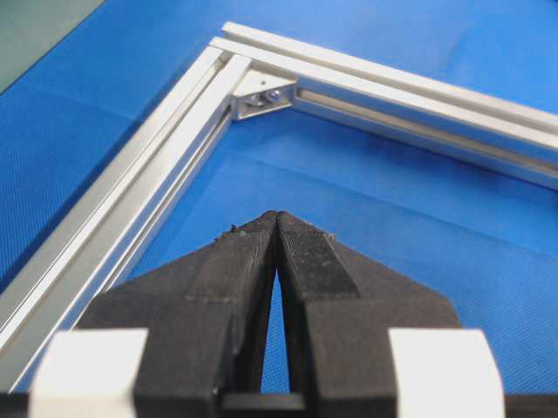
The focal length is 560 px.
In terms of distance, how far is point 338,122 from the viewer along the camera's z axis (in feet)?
1.040

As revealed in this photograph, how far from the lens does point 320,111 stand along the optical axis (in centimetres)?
31.6

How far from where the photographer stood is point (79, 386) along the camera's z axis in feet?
0.203

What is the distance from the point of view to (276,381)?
0.227 metres

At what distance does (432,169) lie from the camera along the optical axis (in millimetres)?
302

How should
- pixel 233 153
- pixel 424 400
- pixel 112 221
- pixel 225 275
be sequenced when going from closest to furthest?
pixel 424 400, pixel 225 275, pixel 112 221, pixel 233 153

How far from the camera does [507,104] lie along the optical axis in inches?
11.36

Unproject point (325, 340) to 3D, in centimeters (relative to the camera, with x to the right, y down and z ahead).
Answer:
(0.7, 1.6, 6.7)

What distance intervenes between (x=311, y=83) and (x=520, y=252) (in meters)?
0.138

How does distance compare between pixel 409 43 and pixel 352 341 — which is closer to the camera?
pixel 352 341

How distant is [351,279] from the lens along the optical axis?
0.085m

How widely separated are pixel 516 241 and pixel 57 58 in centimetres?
28.8

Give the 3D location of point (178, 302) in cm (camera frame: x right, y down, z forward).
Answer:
(-1.2, 1.3, 7.6)

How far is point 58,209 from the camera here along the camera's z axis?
10.66 inches

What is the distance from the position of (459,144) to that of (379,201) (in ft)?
0.181

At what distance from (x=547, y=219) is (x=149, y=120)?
8.26 inches

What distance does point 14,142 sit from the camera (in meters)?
0.298

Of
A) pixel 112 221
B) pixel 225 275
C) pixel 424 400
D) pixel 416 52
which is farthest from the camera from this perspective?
pixel 416 52

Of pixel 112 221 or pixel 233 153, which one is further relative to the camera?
pixel 233 153

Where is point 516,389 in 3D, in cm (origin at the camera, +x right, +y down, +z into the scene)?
(10.2, 7.6, 22.7)

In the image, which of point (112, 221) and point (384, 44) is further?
point (384, 44)

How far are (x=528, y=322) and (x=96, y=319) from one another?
227 millimetres

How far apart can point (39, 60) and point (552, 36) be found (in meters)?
0.352
